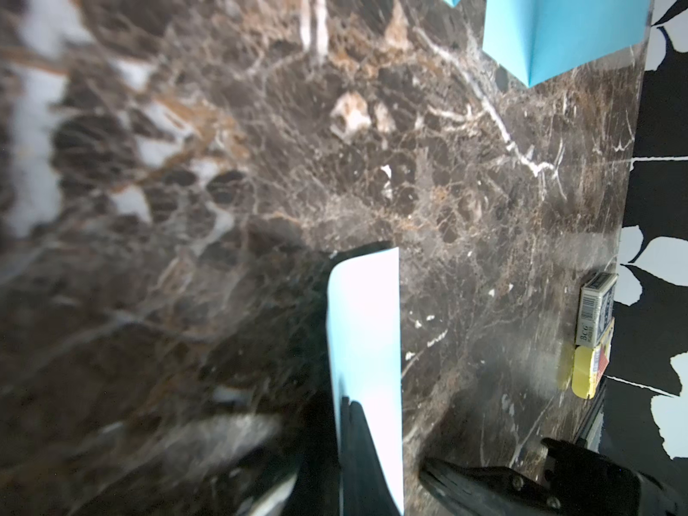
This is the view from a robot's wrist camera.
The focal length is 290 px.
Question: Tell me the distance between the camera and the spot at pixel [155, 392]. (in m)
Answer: About 0.06 meters.

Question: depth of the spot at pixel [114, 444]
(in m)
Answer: It's 0.06 meters away.

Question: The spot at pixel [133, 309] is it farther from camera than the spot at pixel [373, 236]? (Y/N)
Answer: N

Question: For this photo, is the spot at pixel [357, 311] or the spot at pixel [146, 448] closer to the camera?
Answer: Going with the spot at pixel [146, 448].

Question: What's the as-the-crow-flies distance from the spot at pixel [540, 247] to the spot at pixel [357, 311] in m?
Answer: That's roughly 0.20 meters.

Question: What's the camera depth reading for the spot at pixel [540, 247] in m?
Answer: Estimated at 0.23 meters.

